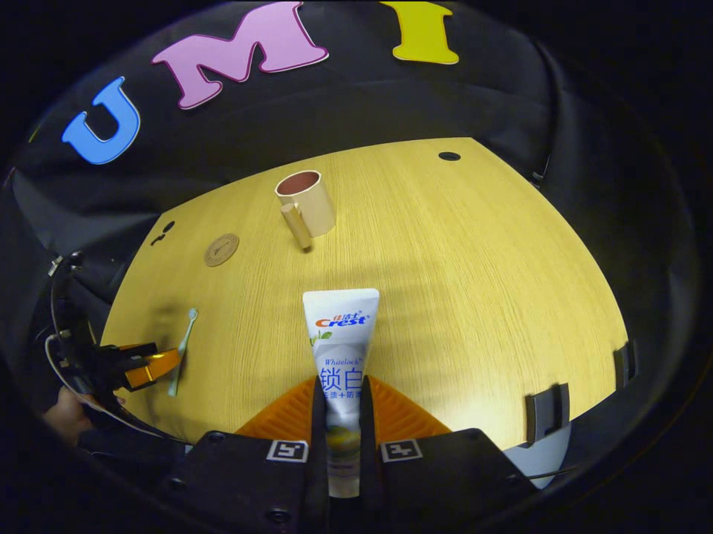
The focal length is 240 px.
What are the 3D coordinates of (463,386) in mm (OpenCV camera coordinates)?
(102, 124, 179)

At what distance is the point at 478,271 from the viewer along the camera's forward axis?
0.838ft

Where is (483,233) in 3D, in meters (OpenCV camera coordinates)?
(0.173, -0.053, 0.289)

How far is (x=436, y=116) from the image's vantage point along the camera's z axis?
45.9cm

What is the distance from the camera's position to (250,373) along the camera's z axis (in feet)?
0.722

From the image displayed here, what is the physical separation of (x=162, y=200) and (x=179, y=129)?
11.74 inches

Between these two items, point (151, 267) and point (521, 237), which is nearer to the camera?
point (521, 237)

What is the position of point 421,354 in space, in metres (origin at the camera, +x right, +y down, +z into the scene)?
(0.064, 0.095, 0.209)

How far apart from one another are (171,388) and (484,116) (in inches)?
35.85

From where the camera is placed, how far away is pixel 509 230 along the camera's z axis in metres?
0.284

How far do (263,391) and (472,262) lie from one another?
0.954 feet

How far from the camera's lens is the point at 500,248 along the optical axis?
26.8 cm

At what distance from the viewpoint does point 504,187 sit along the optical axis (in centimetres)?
34.6

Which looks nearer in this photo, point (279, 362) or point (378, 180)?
point (279, 362)

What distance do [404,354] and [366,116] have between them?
0.553m

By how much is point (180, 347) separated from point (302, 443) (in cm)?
29.7

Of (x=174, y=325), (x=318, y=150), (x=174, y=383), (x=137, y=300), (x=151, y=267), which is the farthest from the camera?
(x=318, y=150)

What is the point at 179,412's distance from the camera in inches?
7.36

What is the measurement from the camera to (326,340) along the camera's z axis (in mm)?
130

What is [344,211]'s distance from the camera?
0.364 m

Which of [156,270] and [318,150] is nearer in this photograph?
[156,270]

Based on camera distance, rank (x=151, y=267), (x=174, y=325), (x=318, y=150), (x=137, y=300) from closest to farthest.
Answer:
(x=174, y=325) < (x=137, y=300) < (x=151, y=267) < (x=318, y=150)

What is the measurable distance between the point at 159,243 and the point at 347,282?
21.08 inches
